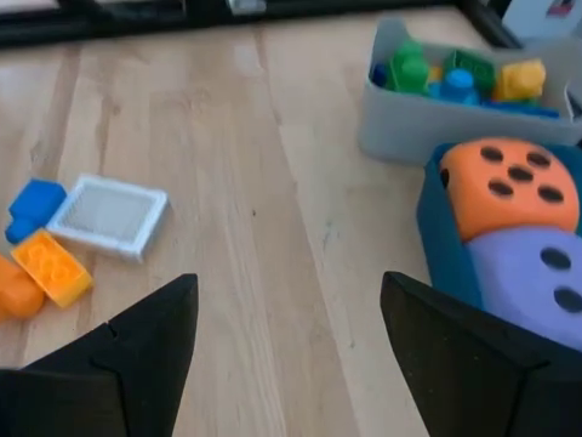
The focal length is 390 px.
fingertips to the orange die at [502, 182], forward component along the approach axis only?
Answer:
Around 16.7 centimeters to go.
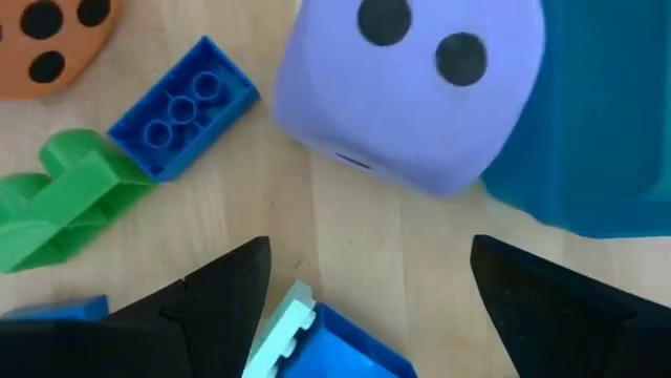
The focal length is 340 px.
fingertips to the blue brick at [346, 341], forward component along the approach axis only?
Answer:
Around 2.4 centimeters to go.
